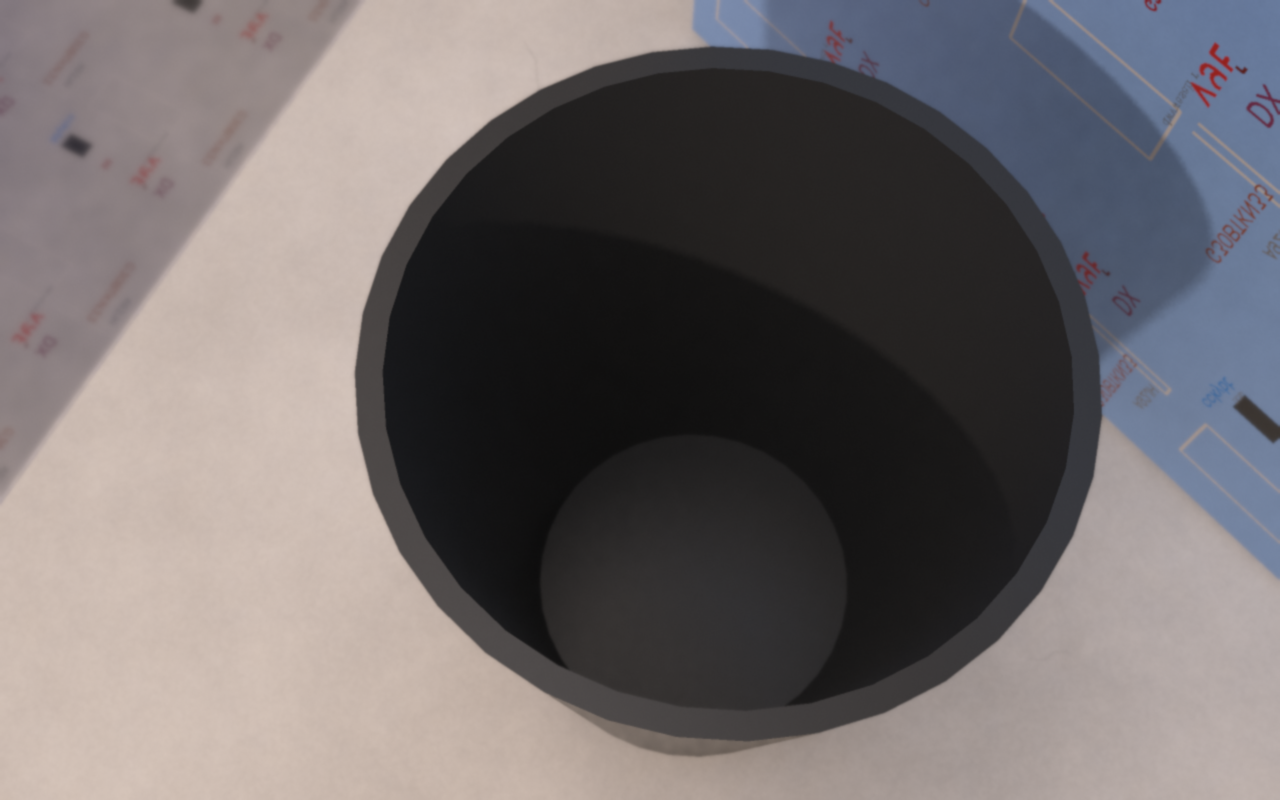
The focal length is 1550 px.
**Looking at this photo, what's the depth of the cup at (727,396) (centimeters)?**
25.0 cm

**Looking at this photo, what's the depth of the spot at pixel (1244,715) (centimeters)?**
25.1 cm

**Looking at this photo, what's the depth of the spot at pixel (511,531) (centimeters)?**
23.1 cm

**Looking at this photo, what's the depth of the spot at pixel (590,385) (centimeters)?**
23.7 cm

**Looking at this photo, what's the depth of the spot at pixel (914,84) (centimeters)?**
24.6 cm

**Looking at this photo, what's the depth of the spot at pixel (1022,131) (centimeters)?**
23.1 cm

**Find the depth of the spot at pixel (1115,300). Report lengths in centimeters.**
24.1 cm

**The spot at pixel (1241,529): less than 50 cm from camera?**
Yes

